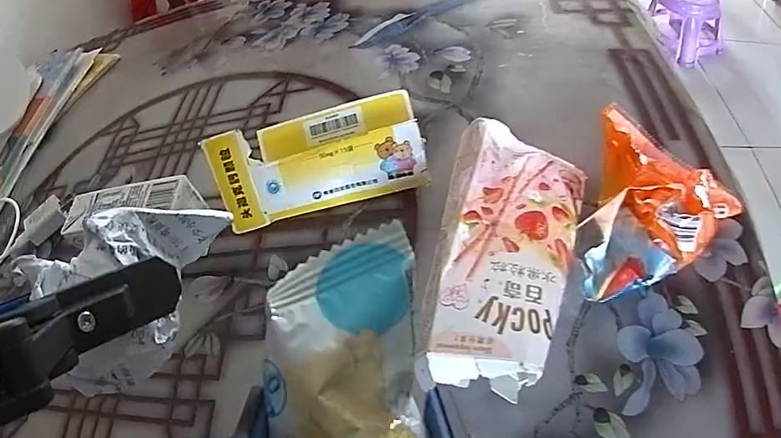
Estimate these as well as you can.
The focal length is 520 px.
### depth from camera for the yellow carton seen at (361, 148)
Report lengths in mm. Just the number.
338

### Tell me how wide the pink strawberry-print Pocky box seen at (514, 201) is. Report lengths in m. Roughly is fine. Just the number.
0.07

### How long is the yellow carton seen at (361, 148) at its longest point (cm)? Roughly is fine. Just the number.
14

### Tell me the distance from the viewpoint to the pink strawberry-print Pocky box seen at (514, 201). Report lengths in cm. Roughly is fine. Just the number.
27

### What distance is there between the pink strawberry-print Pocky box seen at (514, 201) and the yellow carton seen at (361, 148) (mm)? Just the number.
114

